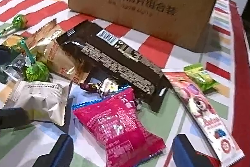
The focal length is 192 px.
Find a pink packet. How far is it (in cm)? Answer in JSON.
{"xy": [123, 132], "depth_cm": 14.0}
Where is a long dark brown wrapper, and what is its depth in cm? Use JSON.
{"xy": [117, 60], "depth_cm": 19.5}
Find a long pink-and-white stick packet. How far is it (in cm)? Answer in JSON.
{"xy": [207, 117], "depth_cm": 17.6}
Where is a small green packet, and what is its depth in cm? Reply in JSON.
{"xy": [201, 72], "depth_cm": 22.2}
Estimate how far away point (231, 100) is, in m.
0.215
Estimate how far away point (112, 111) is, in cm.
15.1
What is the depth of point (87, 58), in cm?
19.2
